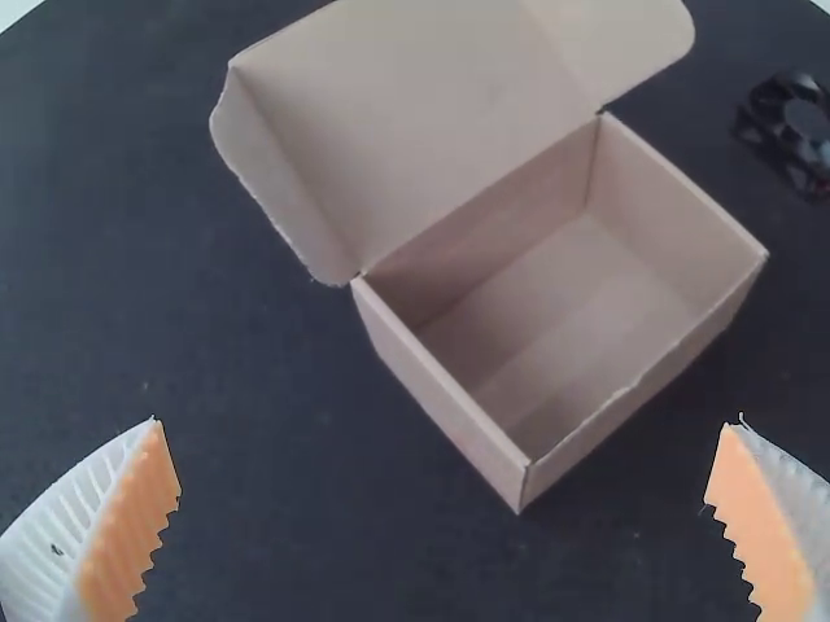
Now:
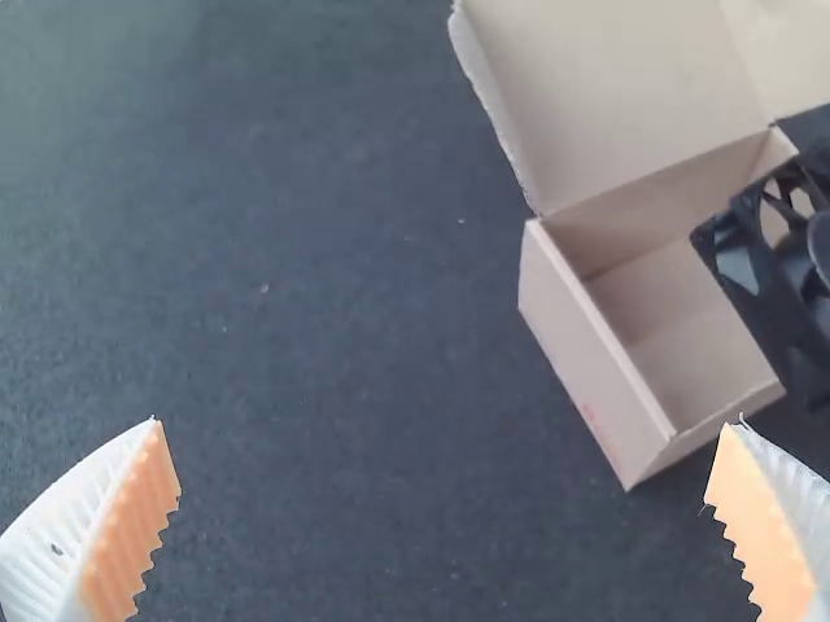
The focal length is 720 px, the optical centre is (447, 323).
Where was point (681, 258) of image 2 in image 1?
[537, 267]
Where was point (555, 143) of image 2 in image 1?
[359, 197]
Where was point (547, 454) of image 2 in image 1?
[432, 494]
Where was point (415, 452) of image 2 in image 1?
[307, 516]
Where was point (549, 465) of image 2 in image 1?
[436, 505]
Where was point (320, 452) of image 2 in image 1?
[222, 532]
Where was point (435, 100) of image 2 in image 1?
hidden
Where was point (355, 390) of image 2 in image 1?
[242, 467]
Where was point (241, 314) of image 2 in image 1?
[130, 413]
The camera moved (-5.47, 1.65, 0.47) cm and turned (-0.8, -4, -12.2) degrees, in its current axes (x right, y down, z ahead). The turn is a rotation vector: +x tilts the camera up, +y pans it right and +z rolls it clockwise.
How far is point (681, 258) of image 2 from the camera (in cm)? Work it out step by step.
In image 1: (537, 267)
Lens distortion: too large to triangulate
Depth by eye ≈ 42.9 cm
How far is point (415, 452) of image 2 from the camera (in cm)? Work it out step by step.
In image 1: (307, 516)
Lens distortion: too large to triangulate
Depth by eye ≈ 38.2 cm
